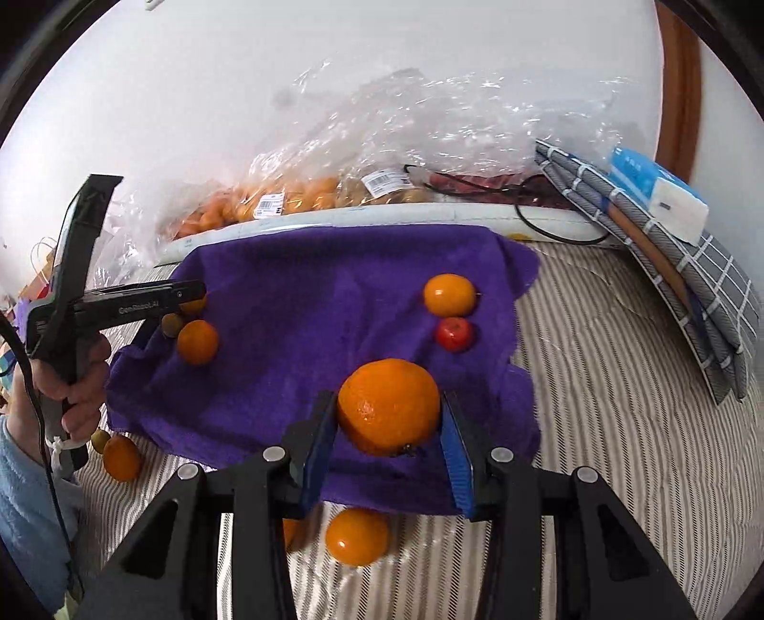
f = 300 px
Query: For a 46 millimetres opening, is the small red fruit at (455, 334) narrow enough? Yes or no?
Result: yes
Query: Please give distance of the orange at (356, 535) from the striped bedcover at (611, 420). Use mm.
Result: 170
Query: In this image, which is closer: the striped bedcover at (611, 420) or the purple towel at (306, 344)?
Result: striped bedcover
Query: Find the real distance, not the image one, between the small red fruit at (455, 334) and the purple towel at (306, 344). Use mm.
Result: 110
